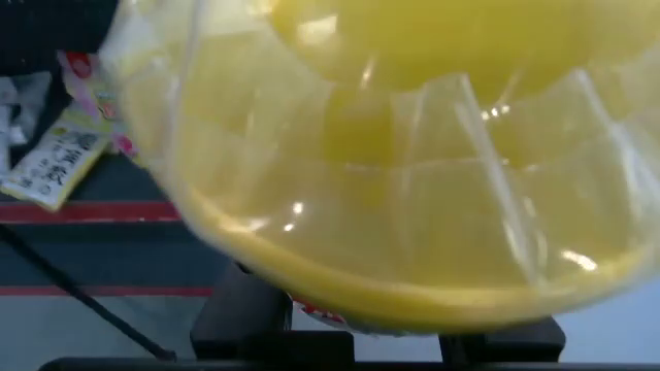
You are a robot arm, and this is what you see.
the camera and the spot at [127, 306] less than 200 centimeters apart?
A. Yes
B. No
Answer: A.
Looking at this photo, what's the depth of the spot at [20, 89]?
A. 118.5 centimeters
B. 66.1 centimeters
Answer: B.
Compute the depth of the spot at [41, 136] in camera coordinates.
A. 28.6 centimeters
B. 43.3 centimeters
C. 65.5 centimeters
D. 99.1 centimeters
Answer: C.
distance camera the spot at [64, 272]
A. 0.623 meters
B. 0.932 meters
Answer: B.
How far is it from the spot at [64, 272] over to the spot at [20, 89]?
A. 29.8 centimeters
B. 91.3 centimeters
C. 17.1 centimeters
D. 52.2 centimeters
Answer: D.
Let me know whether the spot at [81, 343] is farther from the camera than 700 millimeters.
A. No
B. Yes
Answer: B.
